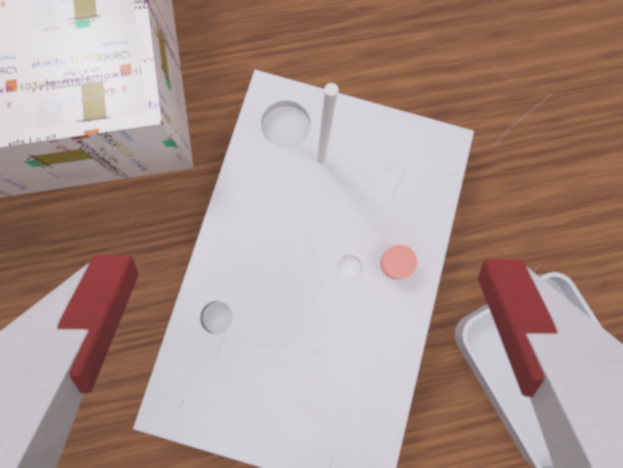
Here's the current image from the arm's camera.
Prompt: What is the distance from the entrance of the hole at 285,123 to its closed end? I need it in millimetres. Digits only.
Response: 6

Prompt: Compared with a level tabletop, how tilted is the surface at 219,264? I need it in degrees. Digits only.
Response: 0

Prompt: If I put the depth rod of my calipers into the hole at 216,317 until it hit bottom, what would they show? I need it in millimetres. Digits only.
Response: 7

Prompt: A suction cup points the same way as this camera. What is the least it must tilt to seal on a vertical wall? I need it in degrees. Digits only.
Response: 80

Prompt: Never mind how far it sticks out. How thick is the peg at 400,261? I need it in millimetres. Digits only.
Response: 15

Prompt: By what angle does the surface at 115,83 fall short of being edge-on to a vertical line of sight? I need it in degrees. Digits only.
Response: 90

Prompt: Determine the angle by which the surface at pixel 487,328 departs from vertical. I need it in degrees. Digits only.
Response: 90

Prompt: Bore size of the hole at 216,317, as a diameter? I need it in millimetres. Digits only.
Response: 15

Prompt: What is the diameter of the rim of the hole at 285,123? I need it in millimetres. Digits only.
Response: 24

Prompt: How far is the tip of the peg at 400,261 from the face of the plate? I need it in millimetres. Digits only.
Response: 9

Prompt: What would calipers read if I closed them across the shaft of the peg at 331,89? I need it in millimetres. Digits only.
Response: 5

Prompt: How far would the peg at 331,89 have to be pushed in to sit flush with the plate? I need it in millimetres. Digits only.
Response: 67

